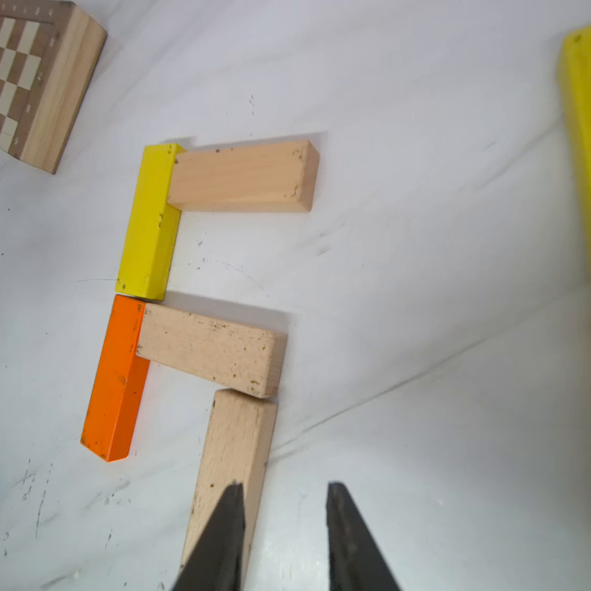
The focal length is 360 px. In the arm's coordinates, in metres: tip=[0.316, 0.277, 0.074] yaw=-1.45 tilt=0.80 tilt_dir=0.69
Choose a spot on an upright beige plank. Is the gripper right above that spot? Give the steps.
Upright beige plank: pixel (236, 440)
Where the gripper would land: (356, 460)
Gap right in the image ≈ -0.052 m
Gap up in the image ≈ 0.005 m
Image right, in the arm's axes = (cos(yaw), sin(yaw)) = (cos(-1.45), sin(-1.45)) = (0.121, -0.993)
Image up, in the arm's axes = (-sin(yaw), cos(yaw)) = (0.993, 0.121)
Move = gap right × image right + gap up × image up = -0.052 × (0.121, -0.993) + 0.005 × (0.993, 0.121) = (-0.001, 0.052) m
New position = tip + move = (0.316, 0.277) + (-0.001, 0.052) = (0.315, 0.329) m
Length of the move = √((-0.001)² + 0.052²) = 0.052 m
Lined up (within 0.02 m)? 0.052 ≥ 0.02, so no
